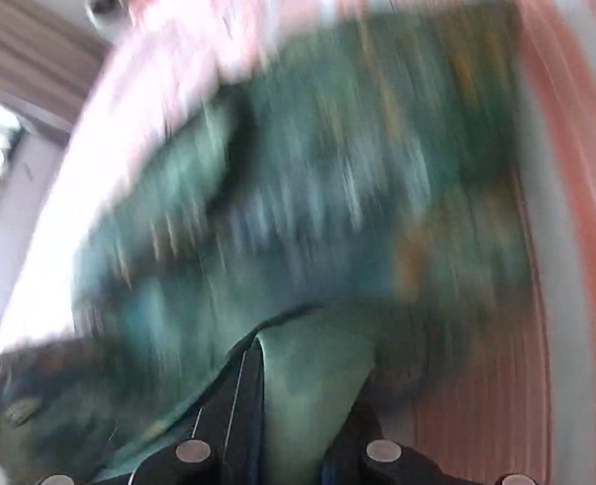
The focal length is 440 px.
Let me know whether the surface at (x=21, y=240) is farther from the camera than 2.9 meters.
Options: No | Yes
No
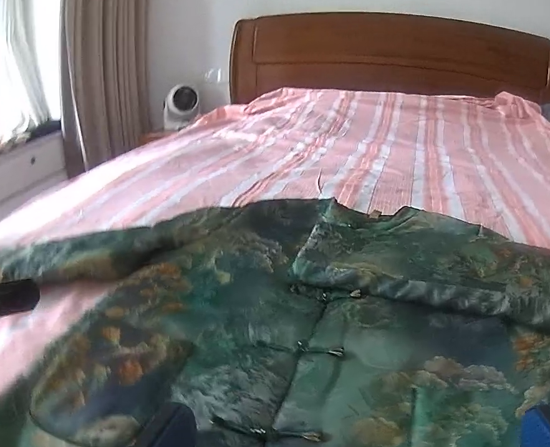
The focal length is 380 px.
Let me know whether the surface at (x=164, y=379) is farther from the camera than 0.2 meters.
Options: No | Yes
Yes
